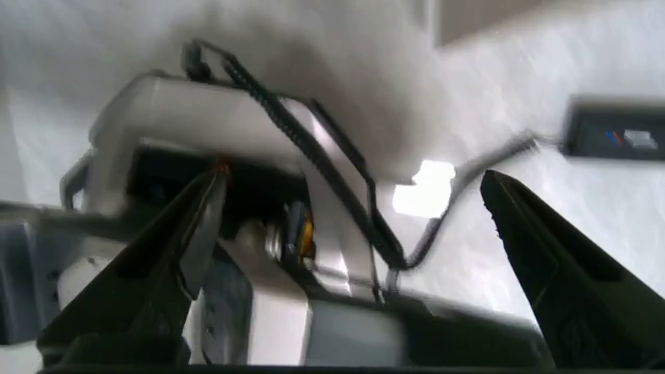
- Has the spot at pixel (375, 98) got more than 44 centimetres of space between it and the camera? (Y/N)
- Y
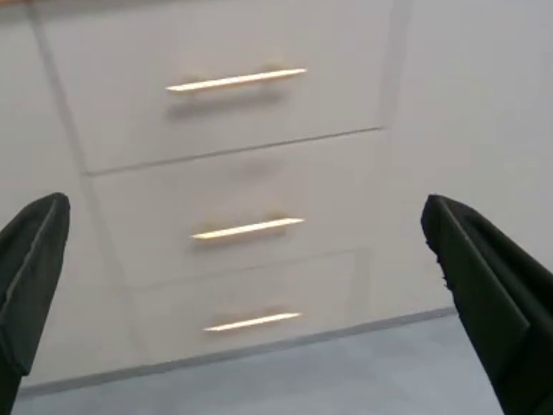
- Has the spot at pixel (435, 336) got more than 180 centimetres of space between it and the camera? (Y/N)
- N
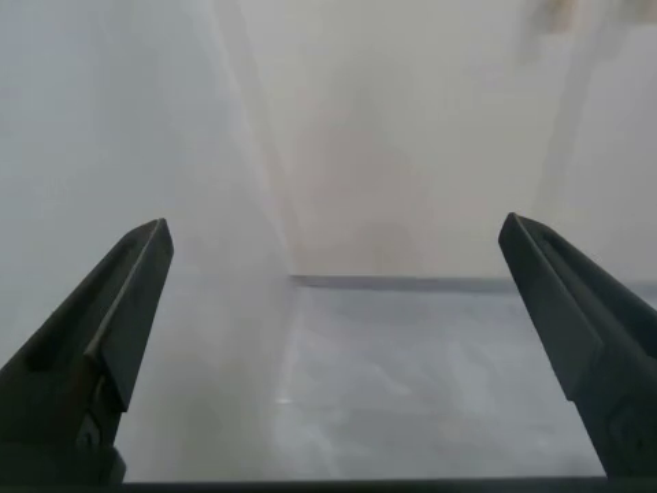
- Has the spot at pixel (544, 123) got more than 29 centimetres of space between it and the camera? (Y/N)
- Y
